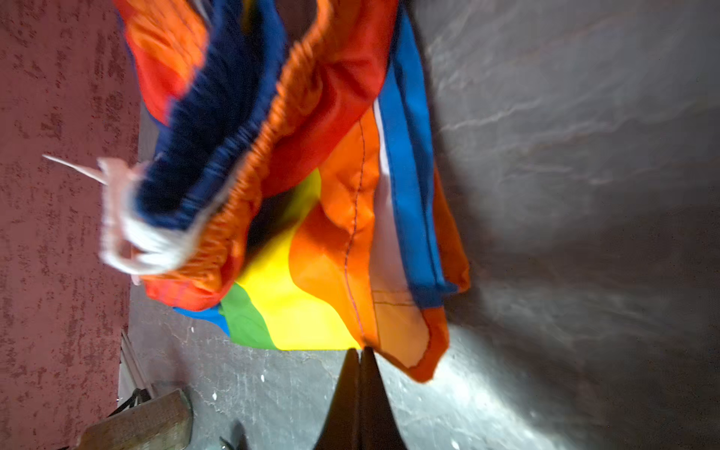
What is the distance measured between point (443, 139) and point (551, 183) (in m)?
0.04

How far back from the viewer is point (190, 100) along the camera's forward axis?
0.08m

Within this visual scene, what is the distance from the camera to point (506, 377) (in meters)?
0.10

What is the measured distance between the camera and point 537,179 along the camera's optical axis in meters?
0.09

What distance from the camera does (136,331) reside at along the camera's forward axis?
1.553 ft

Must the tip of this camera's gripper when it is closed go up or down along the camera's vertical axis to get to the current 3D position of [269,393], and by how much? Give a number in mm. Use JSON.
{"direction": "down", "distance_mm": 78}

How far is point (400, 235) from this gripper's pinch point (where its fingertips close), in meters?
0.05

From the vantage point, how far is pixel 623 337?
78mm

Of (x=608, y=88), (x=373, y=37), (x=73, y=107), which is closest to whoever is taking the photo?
(x=608, y=88)

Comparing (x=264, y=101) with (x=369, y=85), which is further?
(x=369, y=85)

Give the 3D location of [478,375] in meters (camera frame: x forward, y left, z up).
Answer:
(0.104, -0.051, -0.060)

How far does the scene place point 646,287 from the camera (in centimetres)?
7.6

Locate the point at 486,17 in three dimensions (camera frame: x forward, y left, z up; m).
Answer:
(0.104, -0.054, 0.078)

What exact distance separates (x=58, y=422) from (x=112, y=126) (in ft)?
1.85

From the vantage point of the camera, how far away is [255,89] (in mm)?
93

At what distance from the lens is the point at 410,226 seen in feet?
0.31

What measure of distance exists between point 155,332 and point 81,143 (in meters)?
0.38

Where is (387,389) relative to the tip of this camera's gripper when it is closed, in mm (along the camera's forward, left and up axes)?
(37, -18, -32)

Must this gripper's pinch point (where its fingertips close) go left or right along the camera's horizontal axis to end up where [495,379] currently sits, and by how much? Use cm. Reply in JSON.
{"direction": "right", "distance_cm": 5.7}

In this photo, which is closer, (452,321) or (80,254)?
(452,321)

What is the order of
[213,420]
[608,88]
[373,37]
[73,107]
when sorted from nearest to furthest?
[608,88] < [373,37] < [213,420] < [73,107]

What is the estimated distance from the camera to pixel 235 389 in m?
0.23

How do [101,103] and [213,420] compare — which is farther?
[101,103]

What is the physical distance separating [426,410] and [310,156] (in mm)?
126

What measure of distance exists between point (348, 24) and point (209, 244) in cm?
10.0

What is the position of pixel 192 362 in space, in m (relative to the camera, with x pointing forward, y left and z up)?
(0.300, 0.194, -0.160)
